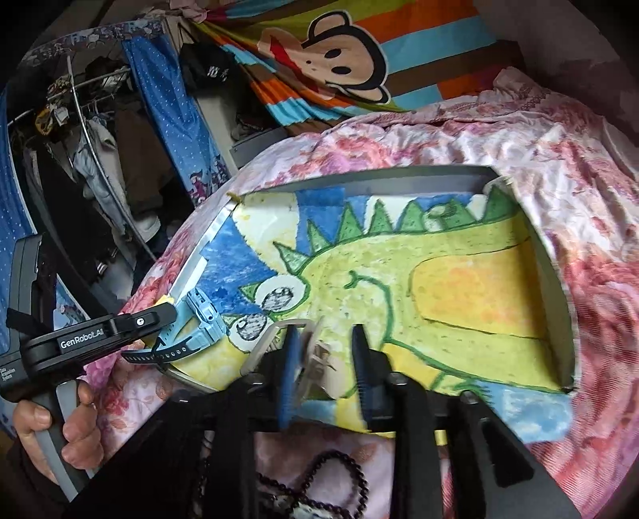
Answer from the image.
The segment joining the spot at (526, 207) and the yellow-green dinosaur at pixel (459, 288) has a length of 10.2 cm.
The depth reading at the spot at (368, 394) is 7.8 cm.
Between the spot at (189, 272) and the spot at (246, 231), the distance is 9.3 cm.
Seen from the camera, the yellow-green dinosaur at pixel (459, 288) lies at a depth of 17.0 cm.
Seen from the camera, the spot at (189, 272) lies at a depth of 26.3 cm.
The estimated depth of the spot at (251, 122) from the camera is 115.9 cm.
